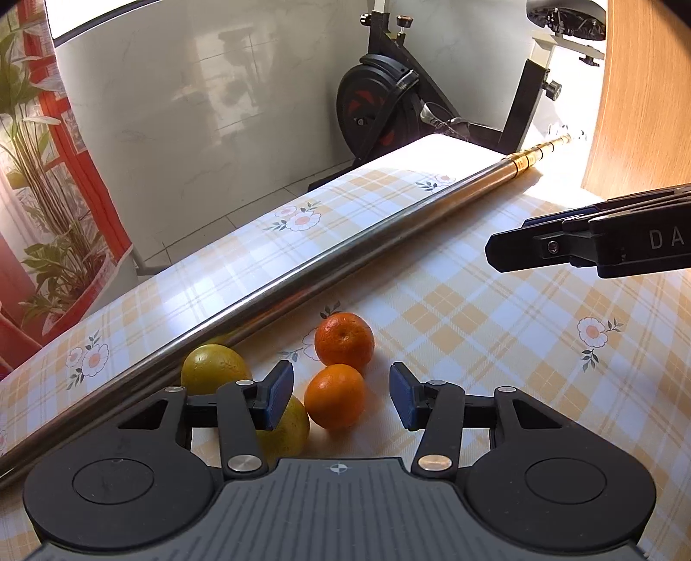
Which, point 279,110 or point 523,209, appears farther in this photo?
point 279,110

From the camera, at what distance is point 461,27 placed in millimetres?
820

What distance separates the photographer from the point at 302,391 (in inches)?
8.30

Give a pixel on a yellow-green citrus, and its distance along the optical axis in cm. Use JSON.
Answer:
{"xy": [213, 369], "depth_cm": 18.3}

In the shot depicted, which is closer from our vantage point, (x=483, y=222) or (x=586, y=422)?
(x=586, y=422)

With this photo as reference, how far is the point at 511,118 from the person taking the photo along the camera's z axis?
26.73 inches

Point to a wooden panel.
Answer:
(638, 86)

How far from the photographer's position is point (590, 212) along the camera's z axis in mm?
137

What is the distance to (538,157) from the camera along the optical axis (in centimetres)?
38.5

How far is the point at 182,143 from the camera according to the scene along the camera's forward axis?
1.038 metres

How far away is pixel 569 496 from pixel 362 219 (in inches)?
12.61

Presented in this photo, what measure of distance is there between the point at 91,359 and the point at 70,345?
2.24 inches

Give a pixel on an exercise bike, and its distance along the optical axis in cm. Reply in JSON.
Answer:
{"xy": [388, 108], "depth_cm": 97.6}

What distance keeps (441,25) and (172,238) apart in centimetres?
139.7

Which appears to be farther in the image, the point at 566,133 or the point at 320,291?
the point at 566,133

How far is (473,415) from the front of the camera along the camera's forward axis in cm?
8.9

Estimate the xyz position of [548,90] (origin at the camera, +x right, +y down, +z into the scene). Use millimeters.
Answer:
(505, -489, 544)

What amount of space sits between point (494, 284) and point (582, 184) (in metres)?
0.314

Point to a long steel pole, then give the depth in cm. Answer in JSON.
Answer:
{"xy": [345, 254], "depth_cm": 26.6}

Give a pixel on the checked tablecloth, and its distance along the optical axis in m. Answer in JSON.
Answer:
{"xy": [496, 328], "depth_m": 0.224}

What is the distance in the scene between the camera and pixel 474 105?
997 mm

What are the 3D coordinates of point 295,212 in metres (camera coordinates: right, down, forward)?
(-0.053, -0.096, 0.375)
